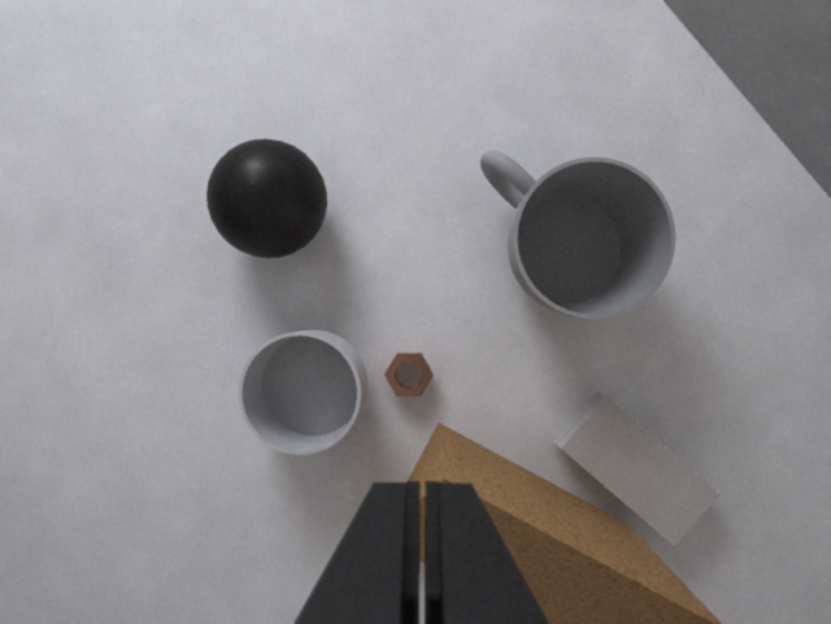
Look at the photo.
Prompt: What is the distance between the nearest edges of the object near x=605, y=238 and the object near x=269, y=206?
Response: 0.088 meters

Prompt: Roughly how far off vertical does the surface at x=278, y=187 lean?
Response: 67°

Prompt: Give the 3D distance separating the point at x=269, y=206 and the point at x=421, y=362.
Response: 0.126 meters

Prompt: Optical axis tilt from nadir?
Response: 1°

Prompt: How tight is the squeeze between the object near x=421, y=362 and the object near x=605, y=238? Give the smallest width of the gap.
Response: 0.071 meters

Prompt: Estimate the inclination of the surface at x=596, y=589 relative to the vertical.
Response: 31°

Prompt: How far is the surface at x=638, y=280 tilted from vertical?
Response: 5°

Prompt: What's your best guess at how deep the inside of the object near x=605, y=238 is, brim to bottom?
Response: 0.064 meters

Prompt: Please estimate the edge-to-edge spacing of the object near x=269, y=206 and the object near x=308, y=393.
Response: 0.043 meters

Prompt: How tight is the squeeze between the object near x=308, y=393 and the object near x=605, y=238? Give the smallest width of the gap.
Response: 0.101 meters

